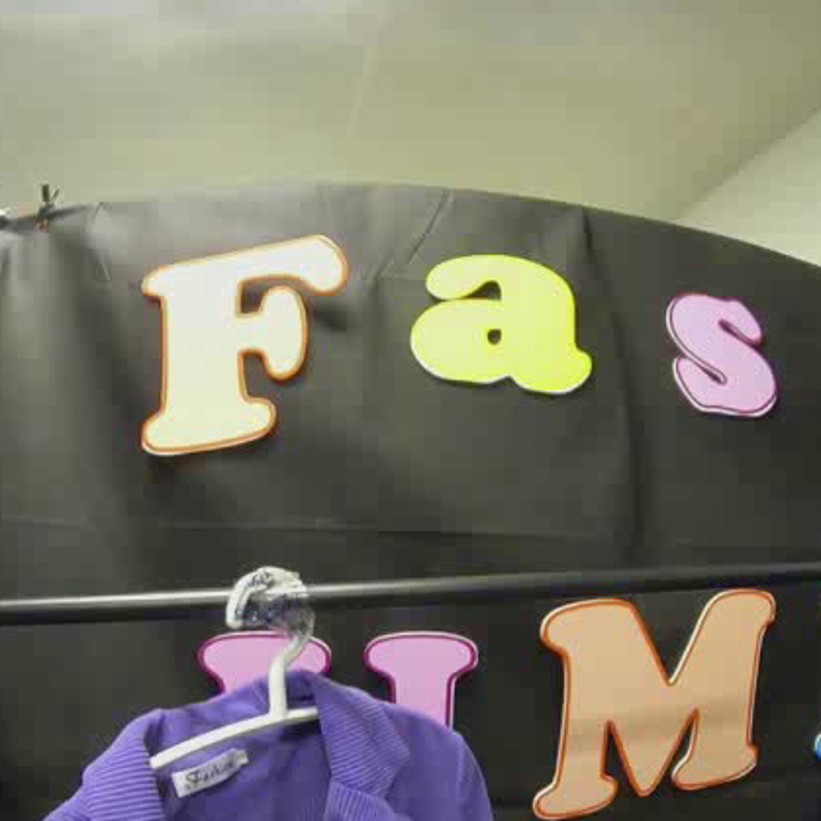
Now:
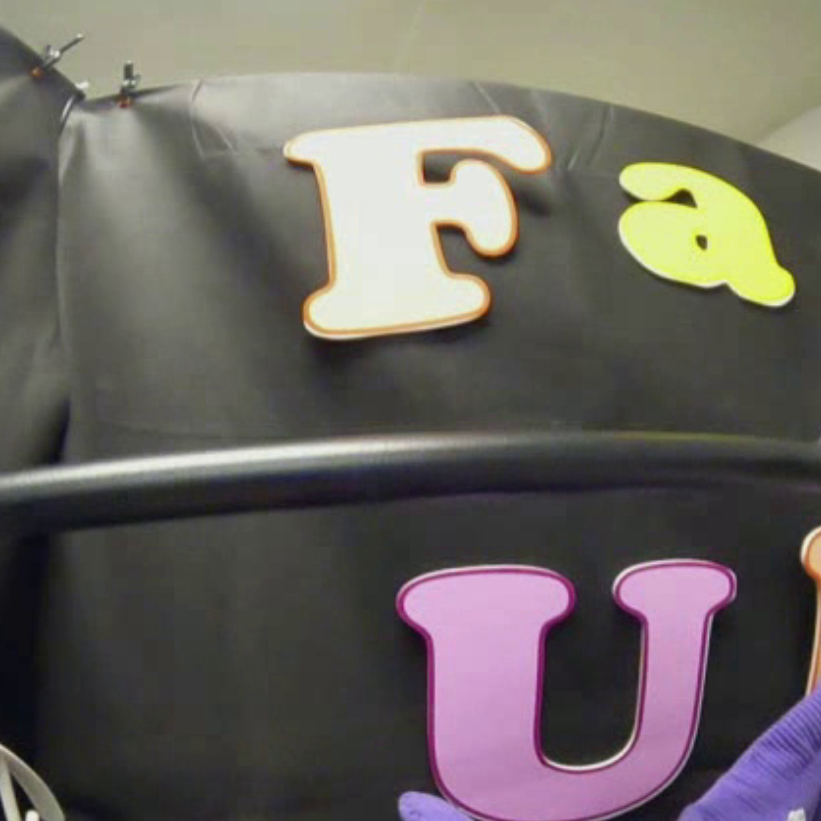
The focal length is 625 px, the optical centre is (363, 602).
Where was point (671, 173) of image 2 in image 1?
[482, 265]
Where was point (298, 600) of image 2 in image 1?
[123, 650]
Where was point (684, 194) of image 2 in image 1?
[490, 287]
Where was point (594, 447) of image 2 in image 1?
[46, 608]
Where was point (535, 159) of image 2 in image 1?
[334, 278]
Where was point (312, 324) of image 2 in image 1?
[147, 443]
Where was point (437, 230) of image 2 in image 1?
[243, 357]
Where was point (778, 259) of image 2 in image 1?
[579, 342]
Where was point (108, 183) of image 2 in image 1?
[19, 309]
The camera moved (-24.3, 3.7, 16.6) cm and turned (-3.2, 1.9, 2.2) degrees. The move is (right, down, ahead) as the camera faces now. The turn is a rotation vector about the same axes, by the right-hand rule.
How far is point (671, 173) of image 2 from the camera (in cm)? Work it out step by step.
Match in image 1: (482, 265)
Lens distortion: too large to triangulate
Estimated depth ≈ 50.2 cm
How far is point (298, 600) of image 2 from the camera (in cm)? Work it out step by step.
Match in image 1: (123, 650)
Lens distortion: too large to triangulate
Estimated depth ≈ 50.4 cm
